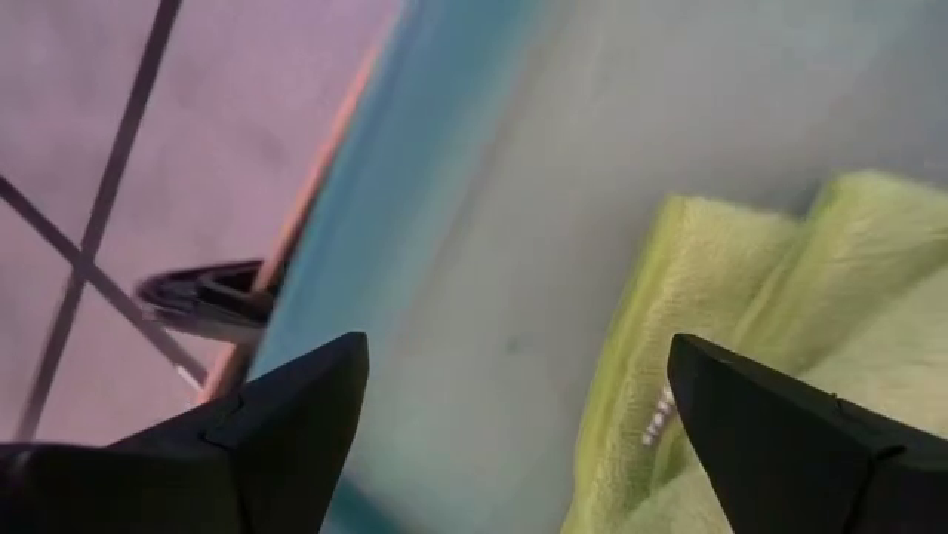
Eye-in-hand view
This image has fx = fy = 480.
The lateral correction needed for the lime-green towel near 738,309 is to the right.
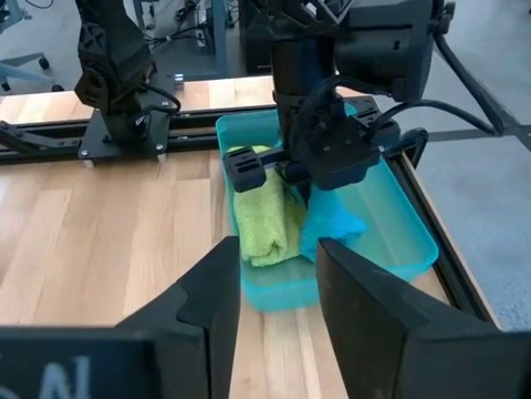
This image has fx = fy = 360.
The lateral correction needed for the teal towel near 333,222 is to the right.
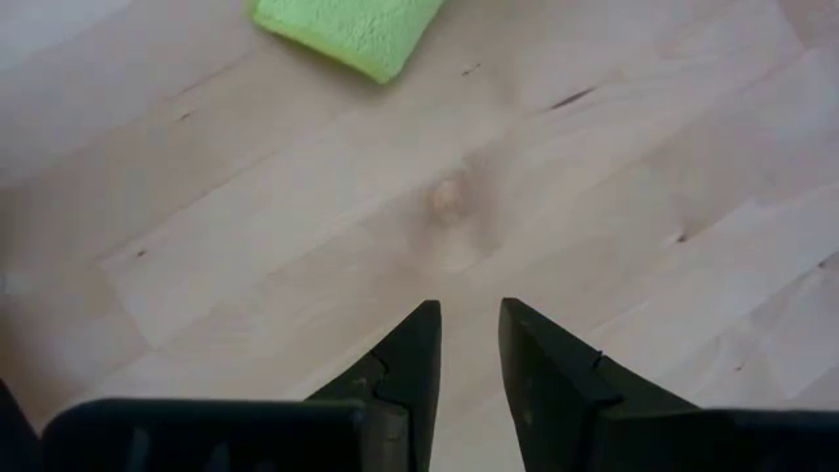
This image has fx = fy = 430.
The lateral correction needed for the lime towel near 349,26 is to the left.
